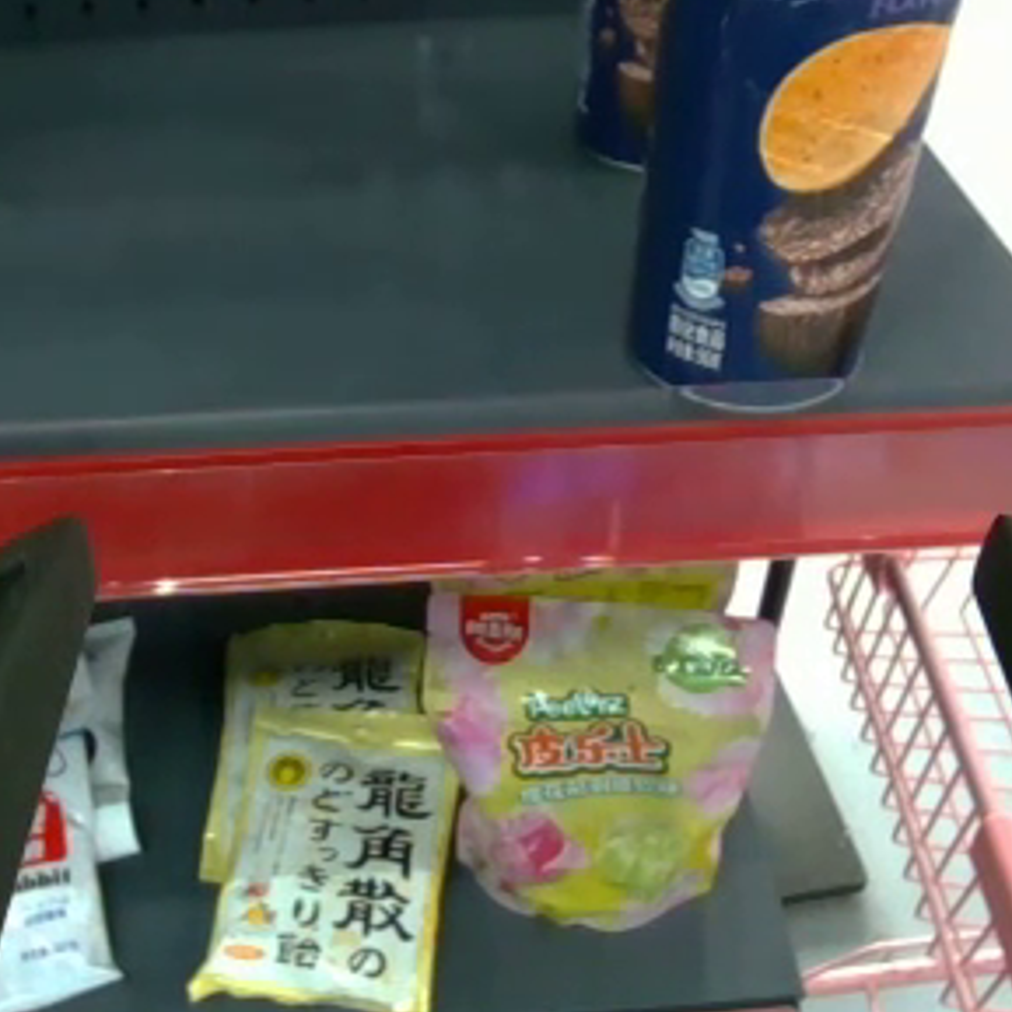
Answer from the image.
1. how far between the blue can located at (807, 47) and the yellow packet located at (323, 929)
52.0 centimeters.
2. How broad is the yellow packet located at (323, 929)?
11.8 centimeters.
3. Farther one, the blue can located at (807, 47) or the yellow packet located at (323, 929)?
The yellow packet.
